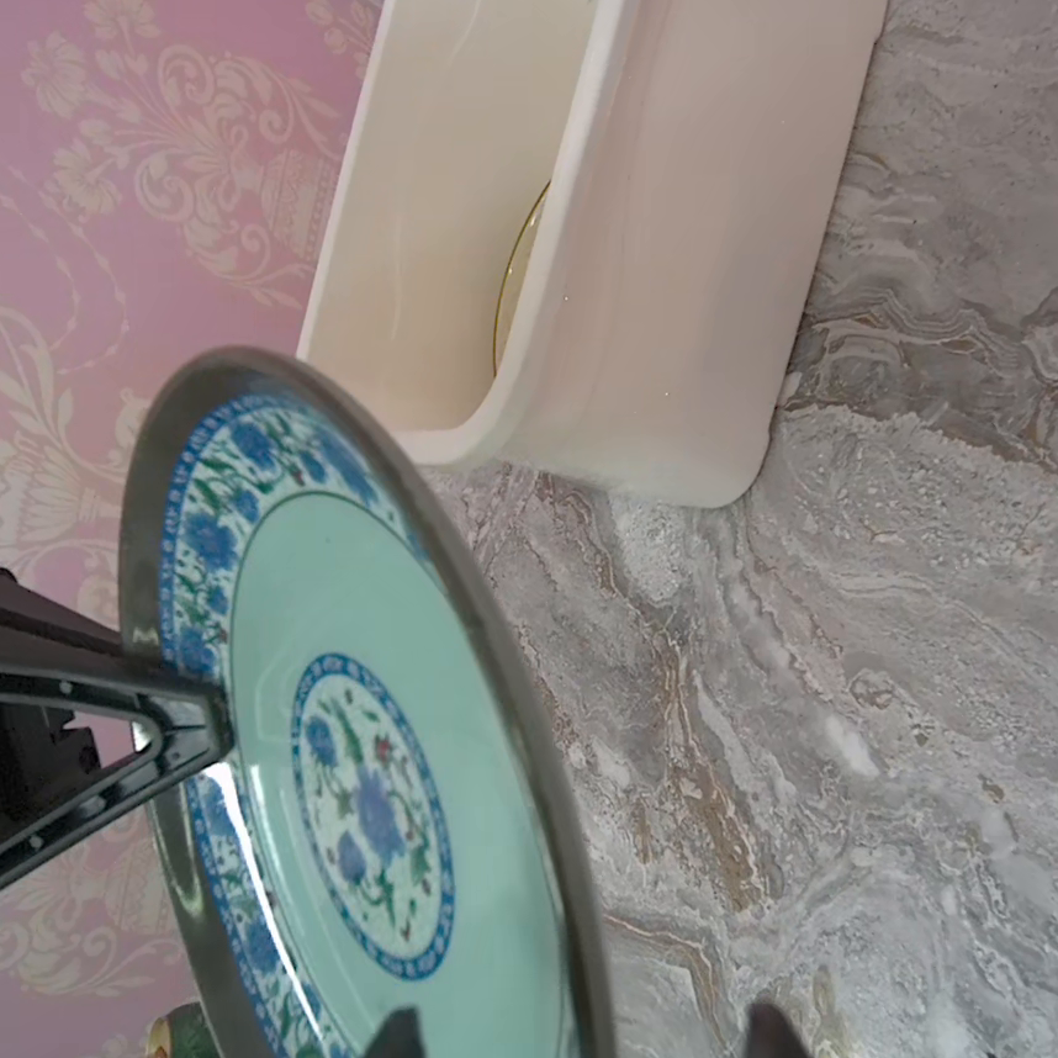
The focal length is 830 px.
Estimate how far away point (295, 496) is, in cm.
14.0
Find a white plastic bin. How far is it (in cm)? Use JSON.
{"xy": [633, 16], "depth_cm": 30.6}
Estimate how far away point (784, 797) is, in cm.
39.8
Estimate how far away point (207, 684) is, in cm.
18.2
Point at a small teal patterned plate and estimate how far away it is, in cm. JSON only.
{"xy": [370, 853], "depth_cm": 16.2}
